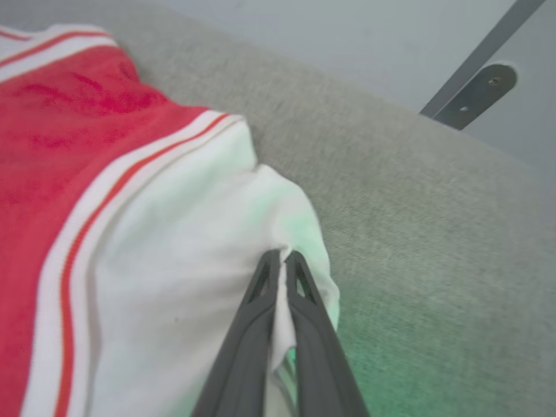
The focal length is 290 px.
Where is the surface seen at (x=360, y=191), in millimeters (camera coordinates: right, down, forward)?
(43, -9, 150)

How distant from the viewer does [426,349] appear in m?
0.129

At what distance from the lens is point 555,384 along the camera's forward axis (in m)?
0.138

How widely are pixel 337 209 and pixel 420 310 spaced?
0.061 meters

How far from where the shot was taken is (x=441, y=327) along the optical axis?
13.4 centimetres

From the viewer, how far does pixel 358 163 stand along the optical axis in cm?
15.4

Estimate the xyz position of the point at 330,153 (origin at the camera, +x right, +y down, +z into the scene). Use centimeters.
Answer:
(2.7, -2.9, 15.3)

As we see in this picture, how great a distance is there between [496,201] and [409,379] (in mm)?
111

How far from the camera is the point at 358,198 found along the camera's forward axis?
14.9cm

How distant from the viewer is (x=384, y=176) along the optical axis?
15.6 cm

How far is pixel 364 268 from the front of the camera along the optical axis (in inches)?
5.34

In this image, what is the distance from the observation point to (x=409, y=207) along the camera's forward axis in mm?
153

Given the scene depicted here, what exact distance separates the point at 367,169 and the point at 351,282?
6.1cm

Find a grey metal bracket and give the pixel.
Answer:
[474,96]

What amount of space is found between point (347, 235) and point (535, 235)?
0.119 metres
